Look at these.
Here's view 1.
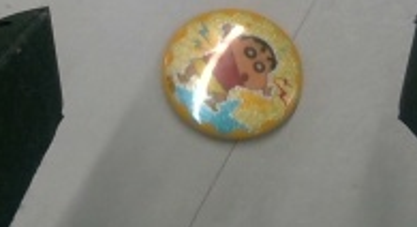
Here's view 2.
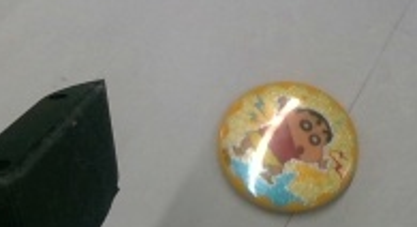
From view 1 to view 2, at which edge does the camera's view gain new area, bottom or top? Top
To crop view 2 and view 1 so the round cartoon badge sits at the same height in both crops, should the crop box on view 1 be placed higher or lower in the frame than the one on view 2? Higher
